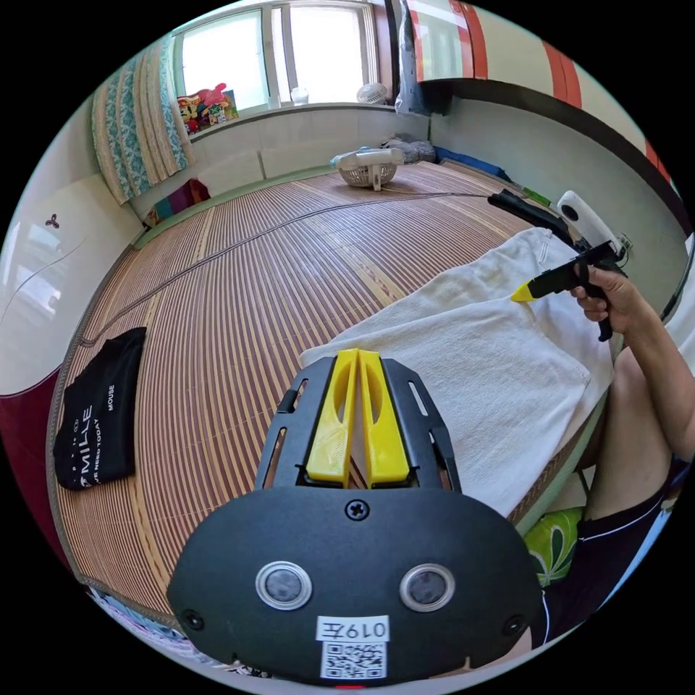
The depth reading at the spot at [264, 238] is 59.1 cm.
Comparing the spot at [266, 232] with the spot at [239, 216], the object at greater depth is the spot at [239, 216].
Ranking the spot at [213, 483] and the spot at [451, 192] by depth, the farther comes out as the spot at [451, 192].
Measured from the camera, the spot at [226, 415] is 27.9 cm away.
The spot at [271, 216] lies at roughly 71.8 cm from the camera.
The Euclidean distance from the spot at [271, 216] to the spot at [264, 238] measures 23.9 cm.
